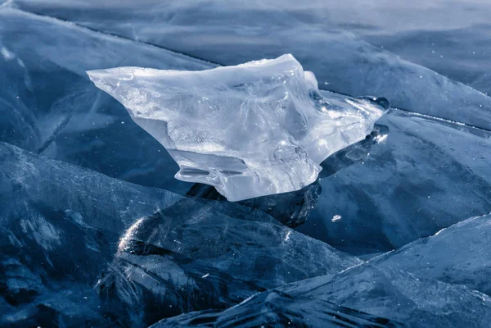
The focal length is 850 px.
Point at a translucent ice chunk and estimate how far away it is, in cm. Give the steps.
Location: (242, 121)
Opposite edges: (90, 77), (367, 134)
Size in pixels = sqrt((367 - 90)**2 + (134 - 77)**2) = 283 px
True size ~ 36.0 cm
Distance from the camera = focal length * true size / size in pixels = 850 * 36.0 / 283 = 108.1 cm
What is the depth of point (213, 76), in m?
1.13
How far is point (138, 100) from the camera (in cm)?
108.6
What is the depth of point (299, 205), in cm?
107.2
